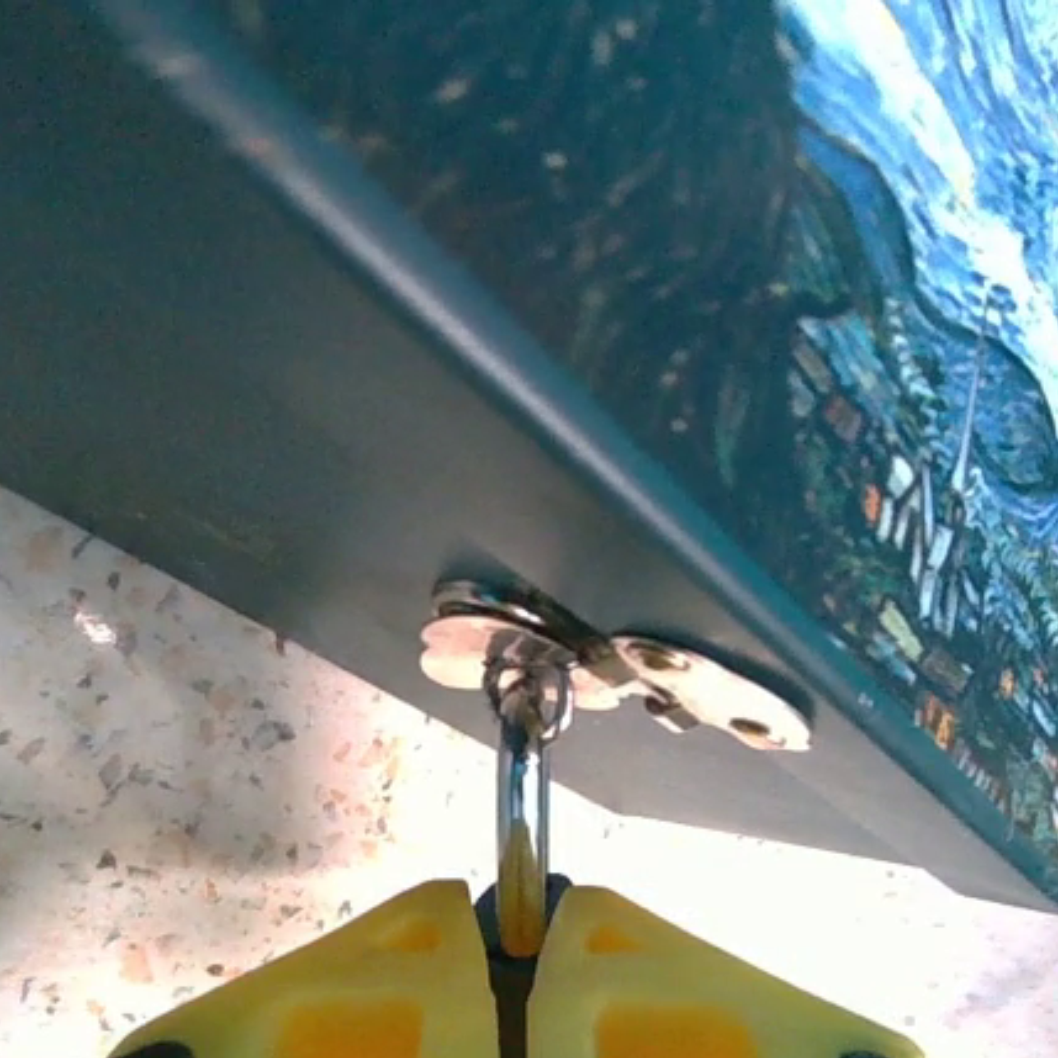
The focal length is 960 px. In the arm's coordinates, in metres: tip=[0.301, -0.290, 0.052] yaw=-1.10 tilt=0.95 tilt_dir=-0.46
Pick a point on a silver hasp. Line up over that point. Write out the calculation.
Silver hasp: at (612, 679)
Spot straight below the gripper: (272, 870)
Offset right in the picture: about -0.006 m, after correcting for the viewing angle (in raw pixels, the point is right of the landing spot)
Offset up in the picture: about 0.026 m
Picture right, in the arm's axes = (cos(yaw), sin(yaw)) = (cos(-1.10), sin(-1.10)) = (0.454, -0.891)
Picture up, in the arm's axes = (-sin(yaw), cos(yaw)) = (0.891, 0.454)
Move = offset right * picture right + offset up * picture up = -0.006 * (0.454, -0.891) + 0.026 * (0.891, 0.454) = (0.020, 0.017) m
New position = tip + move = (0.301, -0.290) + (0.020, 0.017) = (0.321, -0.273) m
Length of the move = sqrt(0.020^2 + 0.017^2) = 0.026 m
Lined up to begin with (within 0.02 m)? 0.026 >= 0.02, so no
